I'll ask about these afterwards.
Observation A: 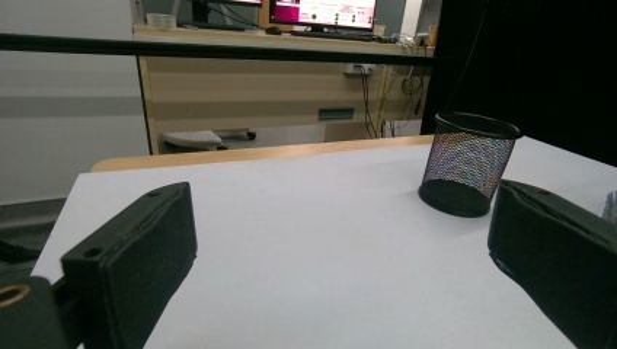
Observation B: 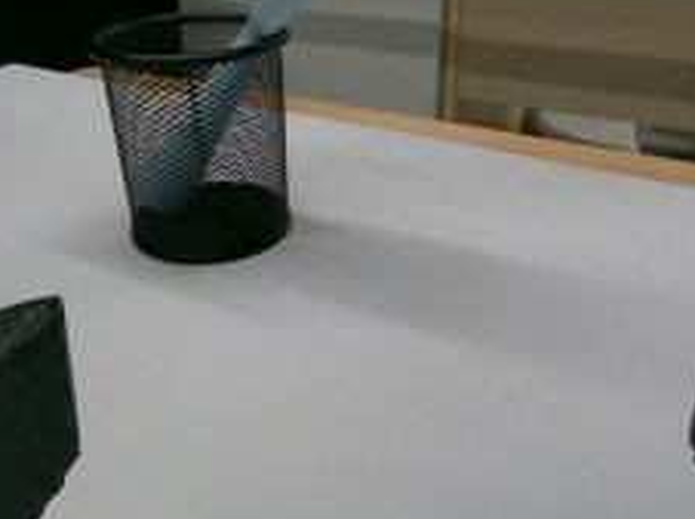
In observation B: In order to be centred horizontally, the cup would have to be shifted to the right.
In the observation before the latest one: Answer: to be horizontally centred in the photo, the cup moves left.
